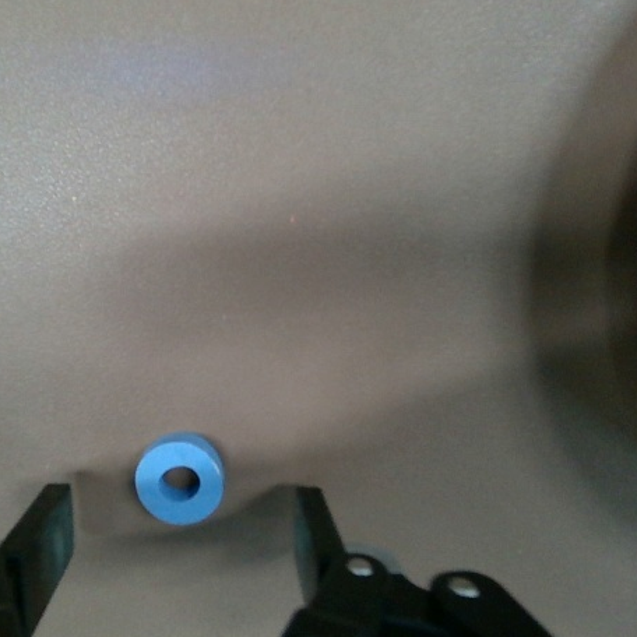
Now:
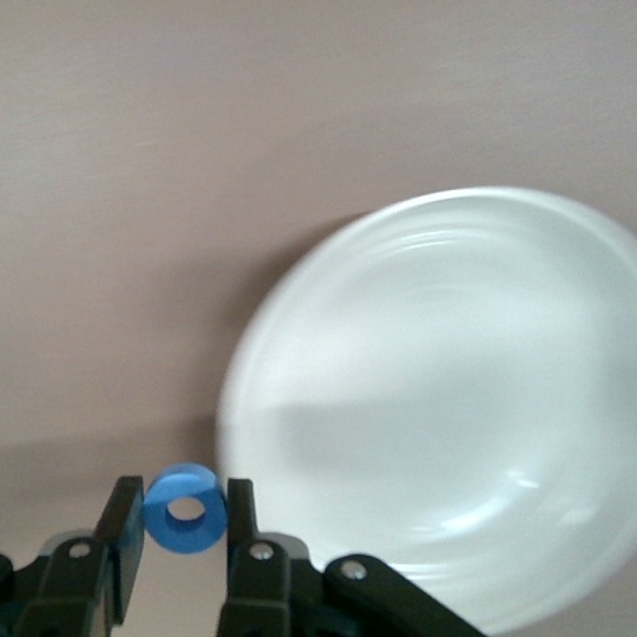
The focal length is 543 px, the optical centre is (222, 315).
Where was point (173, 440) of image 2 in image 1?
[502, 337]
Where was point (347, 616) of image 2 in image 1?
on the gripper
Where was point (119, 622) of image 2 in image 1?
on the gripper
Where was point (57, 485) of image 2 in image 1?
[320, 434]
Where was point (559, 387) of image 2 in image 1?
out of view
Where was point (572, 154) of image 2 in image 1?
out of view
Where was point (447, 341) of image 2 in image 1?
out of view
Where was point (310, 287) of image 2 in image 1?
out of view
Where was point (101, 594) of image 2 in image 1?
on the gripper
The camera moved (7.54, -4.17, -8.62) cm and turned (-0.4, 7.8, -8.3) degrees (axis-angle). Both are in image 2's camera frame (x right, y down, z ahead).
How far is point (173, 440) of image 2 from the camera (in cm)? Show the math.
Same point in image 1: (502, 337)
Lens distortion: small
Corrected for the turn = (502, 337) rotated by (0.4, -7.8, 8.3) degrees = (409, 365)
Shift in x = 409 - 173 = 236 px
Pixels from centre = 409 - 222 = 187 px
Depth = (focal length * move right - pixels from centre * move ahead) / shift = (543 * 7.54 - 187 * (-8.62)) / 236 = (4094.22 - (-1611.94)) / 236 = 5706.16 / 236 = 24.2 cm
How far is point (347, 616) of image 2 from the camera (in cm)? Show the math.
Same point in image 1: it moves with the camera, so can't triangulate
Depth by eye: about 10.2 cm
